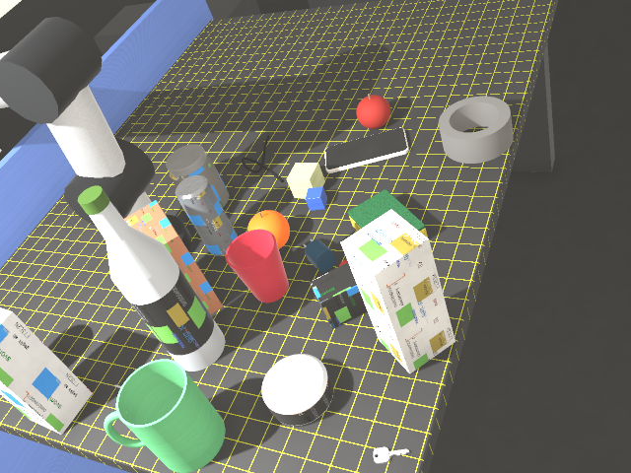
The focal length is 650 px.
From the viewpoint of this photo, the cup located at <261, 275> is 0.891 m away.
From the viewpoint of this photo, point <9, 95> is 0.827 m away.
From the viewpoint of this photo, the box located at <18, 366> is 0.810 m away.
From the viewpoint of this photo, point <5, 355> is 0.793 m away.
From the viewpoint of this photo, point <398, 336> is 0.740 m away.
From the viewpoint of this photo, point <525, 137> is 2.148 m away.
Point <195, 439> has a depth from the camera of 0.755 m.
